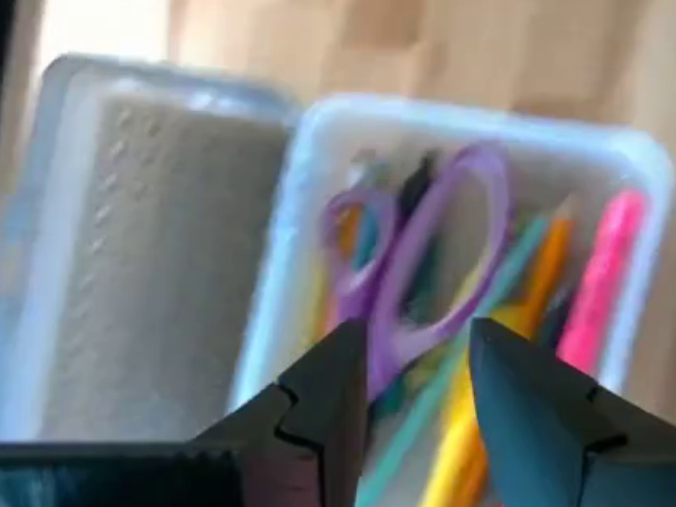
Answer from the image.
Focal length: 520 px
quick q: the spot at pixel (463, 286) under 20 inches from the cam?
Yes.
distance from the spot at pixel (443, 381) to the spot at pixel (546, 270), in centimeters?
6.1 centimeters.
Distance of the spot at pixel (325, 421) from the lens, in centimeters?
6.4 centimeters.
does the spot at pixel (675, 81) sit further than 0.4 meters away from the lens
No.
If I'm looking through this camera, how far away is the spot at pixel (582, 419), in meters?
0.063 meters.
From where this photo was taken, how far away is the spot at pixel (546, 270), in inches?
7.5 inches.
